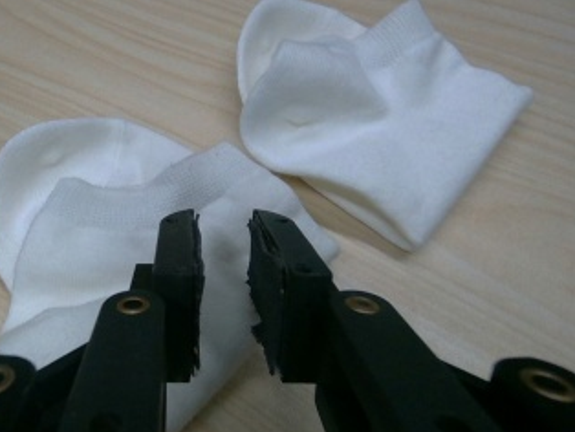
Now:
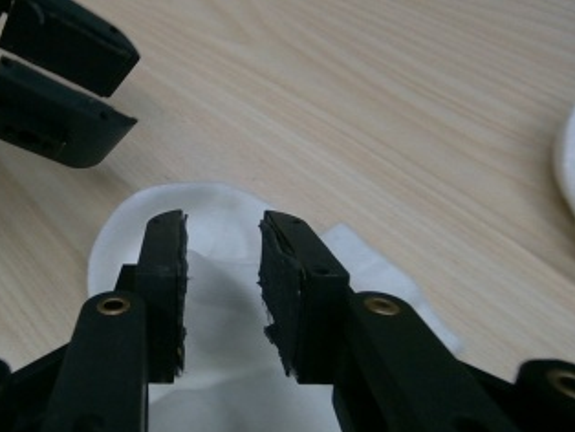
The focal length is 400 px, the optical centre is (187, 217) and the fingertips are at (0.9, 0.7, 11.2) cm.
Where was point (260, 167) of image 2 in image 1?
out of view
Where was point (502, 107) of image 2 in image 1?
[218, 42]
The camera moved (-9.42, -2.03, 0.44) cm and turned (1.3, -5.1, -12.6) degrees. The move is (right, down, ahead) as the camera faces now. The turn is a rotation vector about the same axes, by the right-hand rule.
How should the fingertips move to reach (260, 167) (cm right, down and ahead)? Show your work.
In image 1: out of view, so can't triangulate
Depth by eye ≈ 16.4 cm
Right of the camera = (x - centre x) * depth / focal length = (260 - 187) * 16.4 / 400 = 3.0 cm
Down from the camera = (y - centre y) * depth / focal length = (167 - 217) * 16.4 / 400 = -2.0 cm
From the fingertips = (right, down, depth) - fingertips = (3.0, -2.0, 16.4) - (0.9, 0.7, 11.2) = (2.1, -2.7, 5.2) cm
If I closed now, would that point be between the fingertips? no
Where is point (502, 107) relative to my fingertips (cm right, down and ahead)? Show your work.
In image 1: (218, 42)
Lens distortion: small
Without the rotation = (218, 42) rotated by (-1.3, 5.1, 12.6) degrees = (290, 65)
Disparity in x = 290 - 502 = -212 px
Pixels from centre = 290 - 187 = 103 px
Depth = (focal length * move right - pixels from centre * move ahead) / disparity = (400 * (-9.42) - 103 * 0.44) / (-212) = (-3768 - 45.32) / (-212) = -3813.32 / (-212) = 18.0 cm
Right of the camera = (x - centre x) * depth / focal length = (502 - 187) * 18.0 / 400 = 14.2 cm
Down from the camera = (y - centre y) * depth / focal length = (107 - 217) * 18.0 / 400 = -5.0 cm
From the fingertips = (right, down, depth) - fingertips = (14.2, -5.0, 18.0) - (0.9, 0.7, 11.2) = (13.3, -5.7, 6.8) cm
If I closed now, would that point be between the fingertips? no
